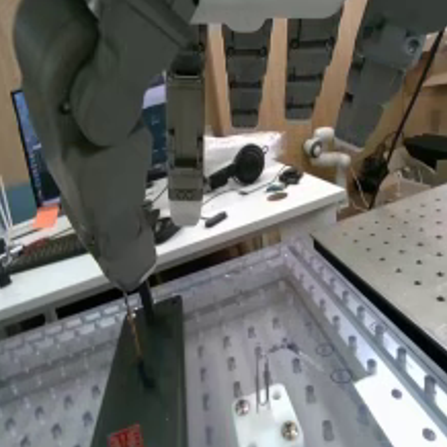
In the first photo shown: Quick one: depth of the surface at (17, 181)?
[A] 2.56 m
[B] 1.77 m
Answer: A
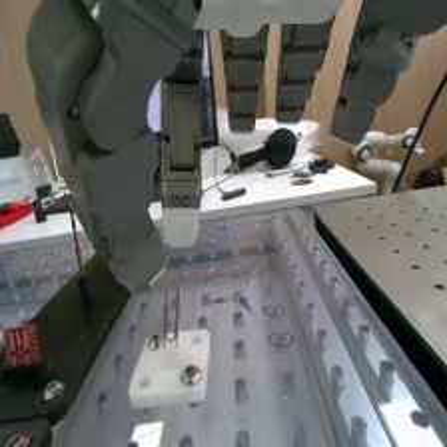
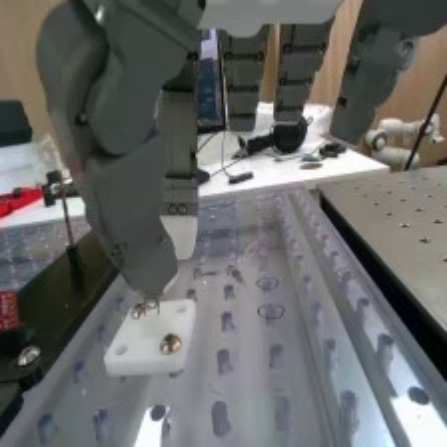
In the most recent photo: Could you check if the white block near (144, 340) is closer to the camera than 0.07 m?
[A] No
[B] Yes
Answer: A
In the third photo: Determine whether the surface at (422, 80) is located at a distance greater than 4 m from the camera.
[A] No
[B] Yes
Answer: A
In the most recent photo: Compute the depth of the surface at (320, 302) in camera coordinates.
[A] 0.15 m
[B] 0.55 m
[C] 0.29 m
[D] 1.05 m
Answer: A
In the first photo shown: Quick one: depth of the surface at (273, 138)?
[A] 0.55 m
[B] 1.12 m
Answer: B
